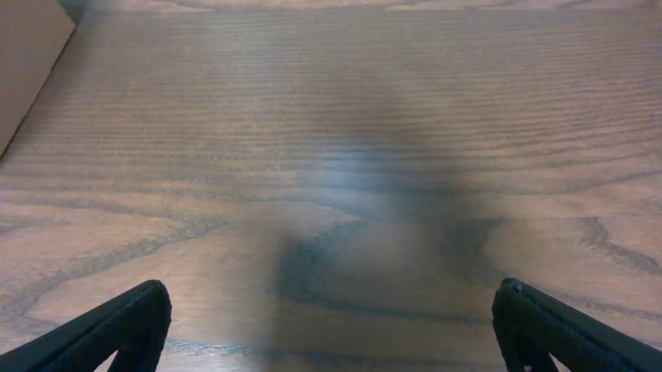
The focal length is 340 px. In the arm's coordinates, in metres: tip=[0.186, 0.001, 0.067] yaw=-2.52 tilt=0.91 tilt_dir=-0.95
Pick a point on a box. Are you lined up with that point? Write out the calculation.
Box: at (26, 52)
Spot straight below the gripper: (327, 330)
Offset right in the picture ≈ -0.198 m
Offset up in the picture ≈ 0.164 m
Picture right, in the arm's axes = (cos(yaw), sin(yaw)) = (cos(-2.52), sin(-2.52)) = (-0.813, -0.582)
Picture up, in the arm's axes = (-sin(yaw), cos(yaw)) = (0.582, -0.813)
Move = offset right × picture right + offset up × picture up = -0.198 × (-0.813, -0.582) + 0.164 × (0.582, -0.813) = (0.256, -0.018) m
New position = tip + move = (0.186, 0.001) + (0.256, -0.018) = (0.442, -0.017) m
Length of the move = √(0.256² + (-0.018)²) = 0.257 m
Lined up (within 0.02 m)? 0.257 ≥ 0.02, so no
